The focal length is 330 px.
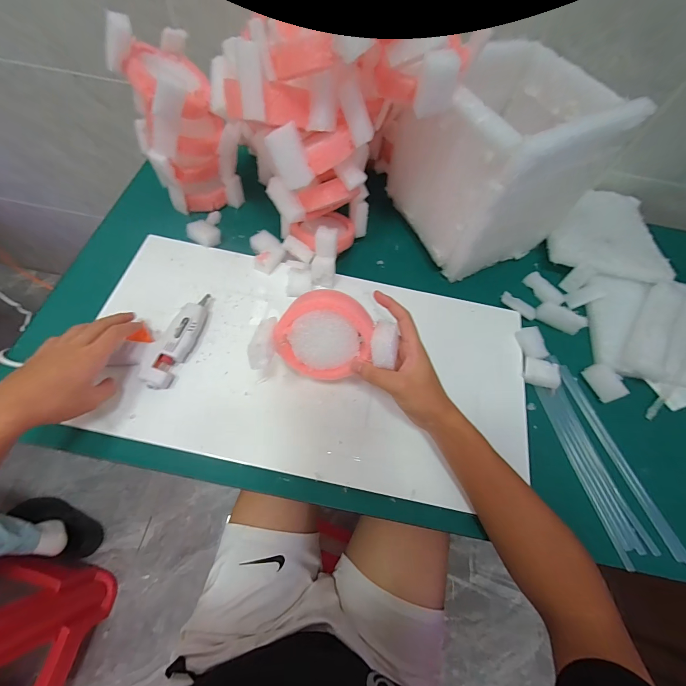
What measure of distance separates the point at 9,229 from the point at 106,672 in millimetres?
1418

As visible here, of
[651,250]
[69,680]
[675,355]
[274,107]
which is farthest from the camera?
[69,680]

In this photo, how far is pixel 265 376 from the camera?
0.437m

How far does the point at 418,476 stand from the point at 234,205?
0.521 metres

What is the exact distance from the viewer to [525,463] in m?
0.417

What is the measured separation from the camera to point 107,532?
102.8cm

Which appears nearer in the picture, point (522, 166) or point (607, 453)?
point (522, 166)

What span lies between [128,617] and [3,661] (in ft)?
0.962

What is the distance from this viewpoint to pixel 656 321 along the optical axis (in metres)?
0.500

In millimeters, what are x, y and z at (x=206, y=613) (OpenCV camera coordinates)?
(-181, 358, 440)

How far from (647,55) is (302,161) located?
0.557 metres

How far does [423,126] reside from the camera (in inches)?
17.57

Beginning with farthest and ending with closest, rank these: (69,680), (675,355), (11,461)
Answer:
1. (11,461)
2. (69,680)
3. (675,355)

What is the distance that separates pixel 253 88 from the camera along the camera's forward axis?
0.338m

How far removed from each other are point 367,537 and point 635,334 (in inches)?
19.72

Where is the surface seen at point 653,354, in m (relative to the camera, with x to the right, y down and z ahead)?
(0.454, 0.017, 0.485)

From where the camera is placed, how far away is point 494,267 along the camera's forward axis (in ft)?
1.890

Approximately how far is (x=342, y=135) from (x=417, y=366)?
28.1 cm

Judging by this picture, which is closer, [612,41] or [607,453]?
[607,453]

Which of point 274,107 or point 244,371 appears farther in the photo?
point 244,371

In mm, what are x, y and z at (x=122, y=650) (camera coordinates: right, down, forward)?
(-598, 833, 899)

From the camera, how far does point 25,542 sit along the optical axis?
83.0 cm

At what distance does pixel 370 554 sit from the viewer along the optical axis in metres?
0.472
